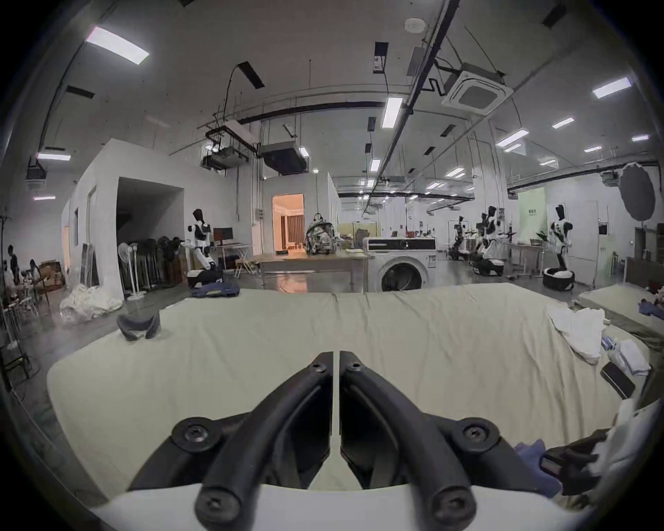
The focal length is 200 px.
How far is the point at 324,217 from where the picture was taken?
6.432 meters

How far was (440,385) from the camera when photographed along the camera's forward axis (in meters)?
0.329

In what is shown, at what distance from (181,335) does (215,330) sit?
4.99 inches

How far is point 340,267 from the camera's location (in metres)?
1.468

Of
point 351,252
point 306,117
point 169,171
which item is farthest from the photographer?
point 306,117

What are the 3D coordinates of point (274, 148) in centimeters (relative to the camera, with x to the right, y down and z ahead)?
(-158.3, -324.5, 467.2)

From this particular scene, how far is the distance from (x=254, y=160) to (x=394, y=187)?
5575 millimetres

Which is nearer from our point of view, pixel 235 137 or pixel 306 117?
pixel 235 137

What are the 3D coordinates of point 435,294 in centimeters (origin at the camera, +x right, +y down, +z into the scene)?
(53.0, 14.4, 92.2)

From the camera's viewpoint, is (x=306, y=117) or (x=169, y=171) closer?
(x=169, y=171)

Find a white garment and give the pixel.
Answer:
(579, 329)

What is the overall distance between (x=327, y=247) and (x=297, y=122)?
21.610 feet

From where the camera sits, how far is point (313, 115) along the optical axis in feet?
17.785

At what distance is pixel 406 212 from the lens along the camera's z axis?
7.263 m

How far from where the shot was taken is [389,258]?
1.531 meters

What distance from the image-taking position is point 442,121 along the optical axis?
520.7cm

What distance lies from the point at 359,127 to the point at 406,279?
709.9 centimetres

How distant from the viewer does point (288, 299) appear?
95.5cm
